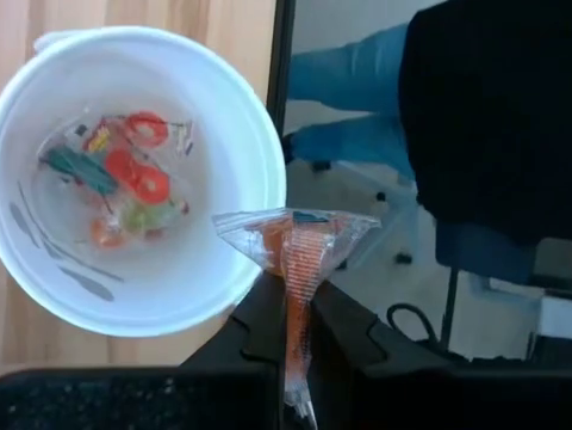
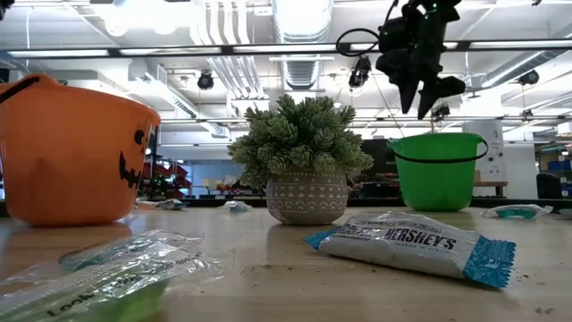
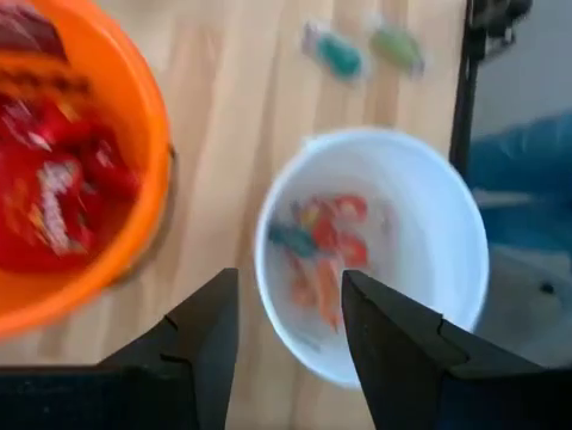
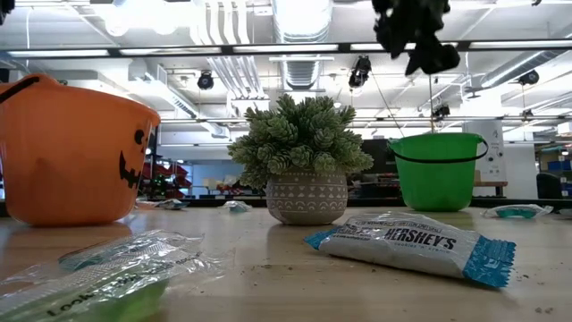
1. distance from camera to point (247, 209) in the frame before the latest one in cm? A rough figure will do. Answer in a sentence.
Point (247, 209) in the frame before the latest one lies at roughly 32 centimeters from the camera.
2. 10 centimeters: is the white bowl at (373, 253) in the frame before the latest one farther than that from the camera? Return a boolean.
true
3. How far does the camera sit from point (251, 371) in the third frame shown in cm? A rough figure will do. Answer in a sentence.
Relative to the camera, point (251, 371) in the third frame shown sits at a depth of 31 centimeters.
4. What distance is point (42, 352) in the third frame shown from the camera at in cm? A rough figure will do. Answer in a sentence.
Point (42, 352) in the third frame shown has a depth from the camera of 27 centimeters.
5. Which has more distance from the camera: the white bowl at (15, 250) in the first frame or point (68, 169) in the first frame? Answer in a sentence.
Of point (68, 169) in the first frame and the white bowl at (15, 250) in the first frame, the one with the larger depth is point (68, 169) in the first frame.
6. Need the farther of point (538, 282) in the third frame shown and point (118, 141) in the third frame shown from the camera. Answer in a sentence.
For point (538, 282) in the third frame shown versus point (118, 141) in the third frame shown, the deeper object is point (538, 282) in the third frame shown.
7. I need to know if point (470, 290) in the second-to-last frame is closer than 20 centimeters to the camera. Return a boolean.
false
